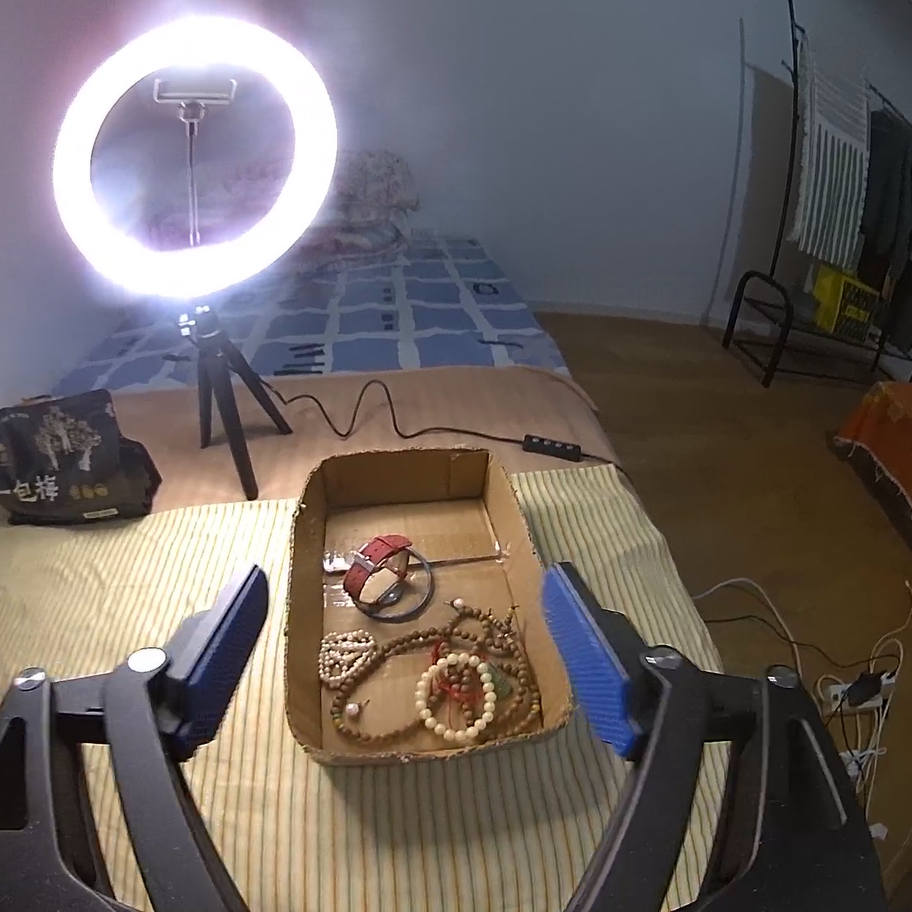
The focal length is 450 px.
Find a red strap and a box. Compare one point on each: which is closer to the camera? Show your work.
Red strap: at (376, 552), depth ≈ 32.4 cm
Box: at (453, 499), depth ≈ 43.8 cm
Depths: 32.4 < 43.8
Closer: red strap
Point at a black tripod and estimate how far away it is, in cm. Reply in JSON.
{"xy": [218, 358], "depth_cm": 41.9}
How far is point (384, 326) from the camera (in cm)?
83.2
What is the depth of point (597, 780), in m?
0.226
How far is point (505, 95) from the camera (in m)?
1.180
